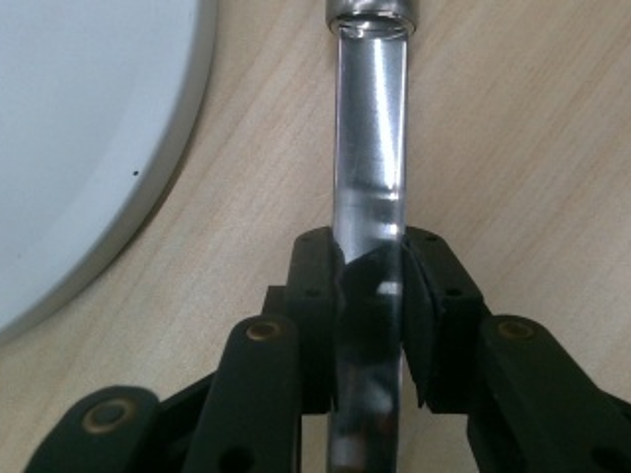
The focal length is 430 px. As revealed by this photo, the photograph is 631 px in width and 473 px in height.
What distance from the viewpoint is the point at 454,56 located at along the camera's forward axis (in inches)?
4.49

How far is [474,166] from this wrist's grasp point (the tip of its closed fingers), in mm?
40

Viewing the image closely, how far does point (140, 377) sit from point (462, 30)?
12.7 centimetres

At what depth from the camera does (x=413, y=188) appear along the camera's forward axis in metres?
0.113

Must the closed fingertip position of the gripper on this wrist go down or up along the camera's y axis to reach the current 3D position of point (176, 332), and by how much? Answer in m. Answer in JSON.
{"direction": "down", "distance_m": 0.018}

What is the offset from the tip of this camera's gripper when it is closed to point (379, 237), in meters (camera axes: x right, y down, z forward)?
(0.001, -0.007, -0.022)

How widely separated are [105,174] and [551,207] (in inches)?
4.52

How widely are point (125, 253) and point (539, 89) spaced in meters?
0.120

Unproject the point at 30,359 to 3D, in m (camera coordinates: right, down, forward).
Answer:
(-0.077, 0.033, 0.116)

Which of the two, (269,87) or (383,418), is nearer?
(383,418)

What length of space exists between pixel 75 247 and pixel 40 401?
1.80 inches

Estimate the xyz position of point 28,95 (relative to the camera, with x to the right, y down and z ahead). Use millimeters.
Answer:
(-73, -36, 110)

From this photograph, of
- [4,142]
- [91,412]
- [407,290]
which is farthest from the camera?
[4,142]

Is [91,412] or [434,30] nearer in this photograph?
[91,412]

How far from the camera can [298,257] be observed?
3.39 inches

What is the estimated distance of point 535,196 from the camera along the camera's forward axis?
0.369 feet

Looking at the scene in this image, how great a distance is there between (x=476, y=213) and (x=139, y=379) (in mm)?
101

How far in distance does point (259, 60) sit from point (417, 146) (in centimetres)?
4.9

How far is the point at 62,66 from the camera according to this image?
10.9cm

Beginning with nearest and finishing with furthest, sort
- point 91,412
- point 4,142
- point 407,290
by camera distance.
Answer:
point 91,412
point 407,290
point 4,142

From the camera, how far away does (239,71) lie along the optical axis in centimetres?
11.6

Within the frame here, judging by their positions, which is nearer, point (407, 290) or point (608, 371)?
point (407, 290)

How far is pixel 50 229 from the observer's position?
0.107 metres

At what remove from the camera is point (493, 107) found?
113mm

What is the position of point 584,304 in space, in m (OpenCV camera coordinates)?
(0.072, 0.018, 0.112)

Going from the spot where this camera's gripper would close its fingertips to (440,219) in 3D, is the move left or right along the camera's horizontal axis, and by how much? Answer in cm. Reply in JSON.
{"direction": "right", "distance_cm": 2.1}

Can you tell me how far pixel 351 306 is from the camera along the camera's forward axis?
3.61 inches
